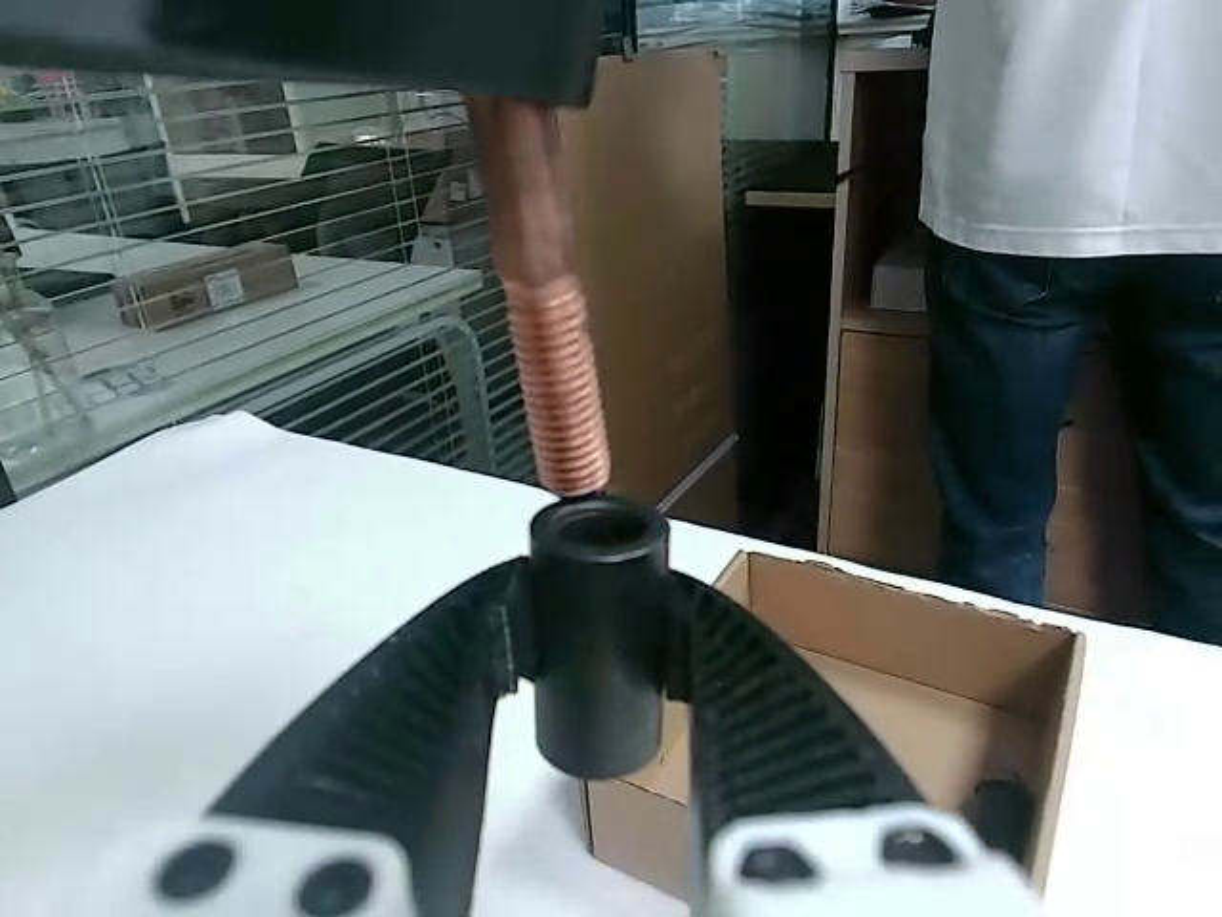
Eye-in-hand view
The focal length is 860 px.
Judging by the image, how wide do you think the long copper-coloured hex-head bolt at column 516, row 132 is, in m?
around 0.010 m
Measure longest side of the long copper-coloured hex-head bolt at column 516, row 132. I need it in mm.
around 55 mm
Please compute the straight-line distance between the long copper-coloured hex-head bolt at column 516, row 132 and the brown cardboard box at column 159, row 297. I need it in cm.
around 110.4 cm
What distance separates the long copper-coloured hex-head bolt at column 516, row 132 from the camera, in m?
around 0.104 m
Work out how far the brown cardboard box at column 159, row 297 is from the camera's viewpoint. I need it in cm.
around 104.7 cm
